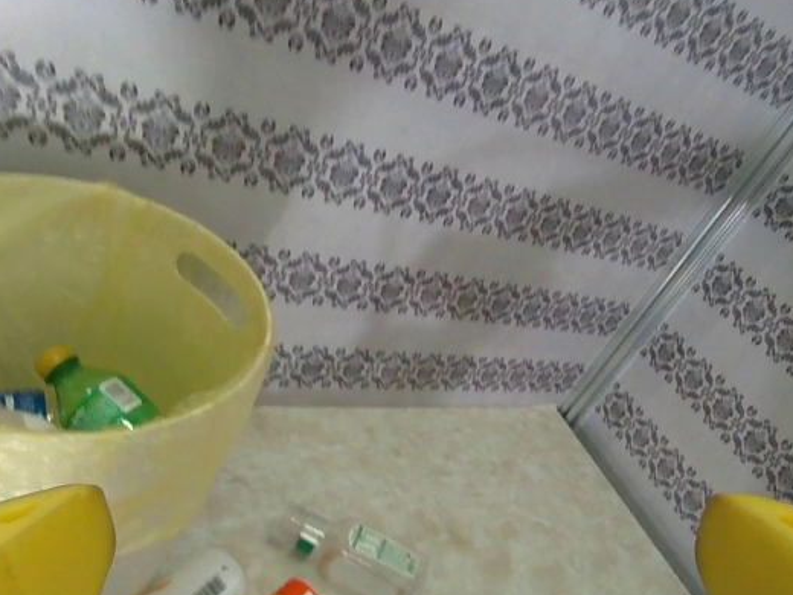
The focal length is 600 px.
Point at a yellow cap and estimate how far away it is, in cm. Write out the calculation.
Position in the image: (52, 357)
Edges: (36, 371), (66, 348)
Size in the image = sqrt((66 - 36)^2 + (371 - 348)^2) = 38 px
Actual size ≈ 3.0 cm
Depth = focal length * actual size / size in the image = 600 * 3.0 / 38 = 47.4 cm
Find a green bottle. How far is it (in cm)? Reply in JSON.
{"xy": [99, 398], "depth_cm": 47.0}
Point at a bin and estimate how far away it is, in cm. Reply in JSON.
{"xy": [35, 261], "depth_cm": 48.8}
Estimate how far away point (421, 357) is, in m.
0.84
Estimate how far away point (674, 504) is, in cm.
90.3
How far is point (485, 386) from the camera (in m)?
0.95
